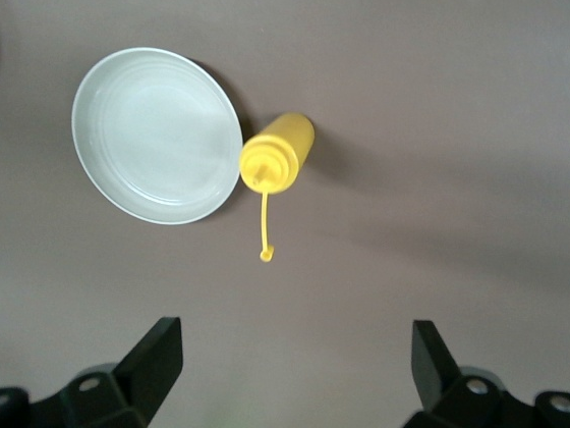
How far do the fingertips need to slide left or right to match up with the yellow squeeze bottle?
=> left: 1.1 inches
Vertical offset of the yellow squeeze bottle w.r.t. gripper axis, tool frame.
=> up: 2.5 inches
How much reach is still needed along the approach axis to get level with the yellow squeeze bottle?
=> roughly 5.5 inches
